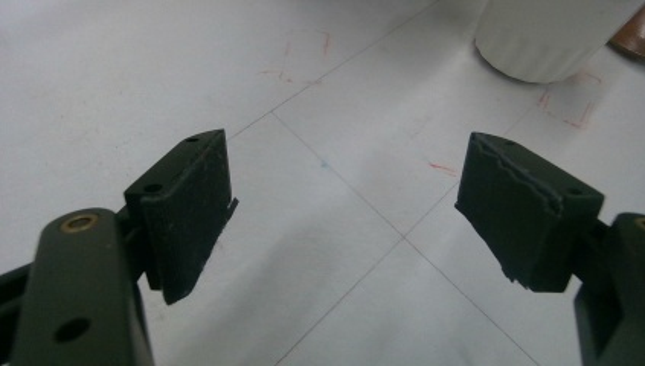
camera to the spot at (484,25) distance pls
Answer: 18.6 cm
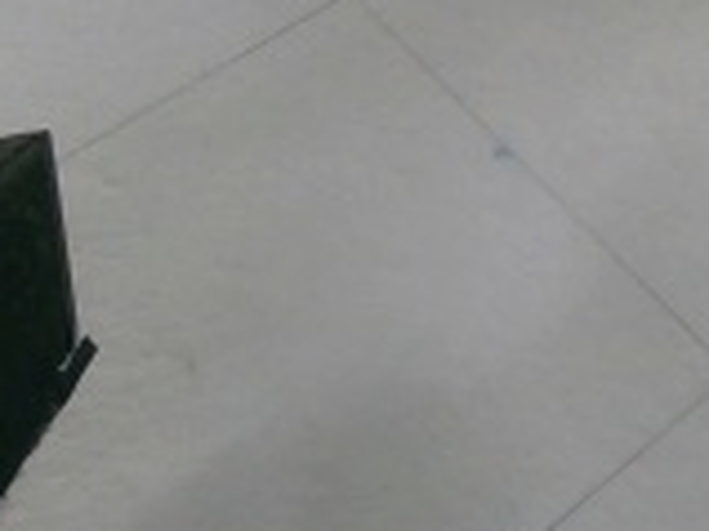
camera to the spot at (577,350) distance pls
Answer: 14.2 cm
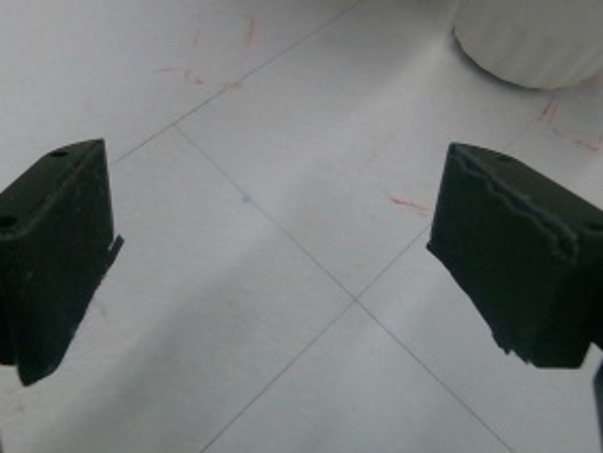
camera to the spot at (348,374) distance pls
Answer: 14.2 cm
